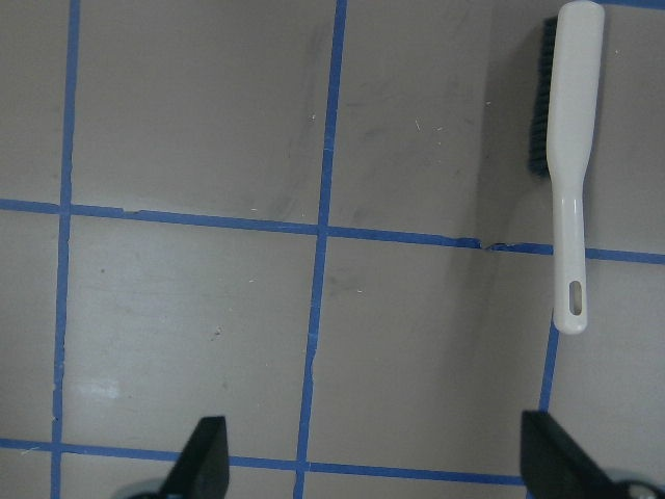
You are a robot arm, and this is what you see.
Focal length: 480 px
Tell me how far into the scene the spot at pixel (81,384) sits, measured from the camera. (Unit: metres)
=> 0.473 m
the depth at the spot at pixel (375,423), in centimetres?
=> 48.5 cm
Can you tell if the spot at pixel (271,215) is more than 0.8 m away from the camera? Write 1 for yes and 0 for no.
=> 0
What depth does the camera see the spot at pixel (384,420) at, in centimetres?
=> 48.5 cm
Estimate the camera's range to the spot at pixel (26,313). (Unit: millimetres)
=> 464 mm
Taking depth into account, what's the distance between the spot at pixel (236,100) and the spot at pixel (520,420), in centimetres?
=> 42.0 cm
